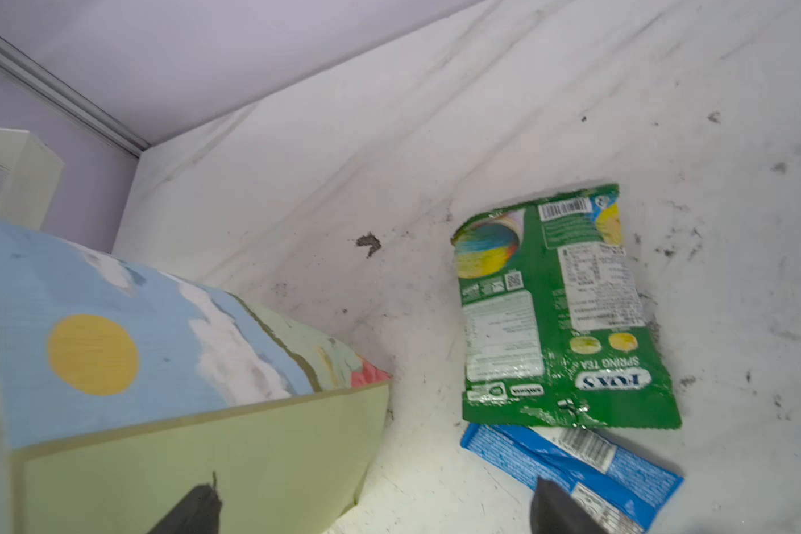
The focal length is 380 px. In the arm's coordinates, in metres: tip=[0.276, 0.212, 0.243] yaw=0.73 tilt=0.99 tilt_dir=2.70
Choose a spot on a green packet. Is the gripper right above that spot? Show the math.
Green packet: pixel (563, 358)
Spot straight below the gripper: (521, 473)
Offset right in the picture ≈ 0.040 m
Offset up in the picture ≈ 0.069 m
Picture right, in the arm's axes = (cos(yaw), sin(yaw)) = (cos(0.73), sin(0.73)) = (0.745, 0.667)
Picture up, in the arm's axes = (-sin(yaw), cos(yaw)) = (-0.667, 0.745)
Move = offset right × picture right + offset up × picture up = 0.040 × (0.745, 0.667) + 0.069 × (-0.667, 0.745) = (-0.016, 0.078) m
Goal = tip + move = (0.276, 0.212) + (-0.016, 0.078) = (0.260, 0.290) m
Distance to move = √((-0.016)² + 0.078²) = 0.080 m
Lined up (within 0.02 m)? 0.080 ≥ 0.02, so no
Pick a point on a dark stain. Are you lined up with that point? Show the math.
Dark stain: pixel (366, 240)
Spot straight below the gripper: (521, 473)
Offset right in the picture ≈ -0.129 m
Offset up in the picture ≈ 0.214 m
Picture right, in the arm's axes = (cos(yaw), sin(yaw)) = (cos(0.73), sin(0.73)) = (0.745, 0.667)
Picture up, in the arm's axes = (-sin(yaw), cos(yaw)) = (-0.667, 0.745)
Move = offset right × picture right + offset up × picture up = -0.129 × (0.745, 0.667) + 0.214 × (-0.667, 0.745) = (-0.239, 0.073) m
Goal = tip + move = (0.276, 0.212) + (-0.239, 0.073) = (0.037, 0.285) m
Distance to move = √((-0.239)² + 0.073²) = 0.250 m
Lined up (within 0.02 m)? 0.250 ≥ 0.02, so no
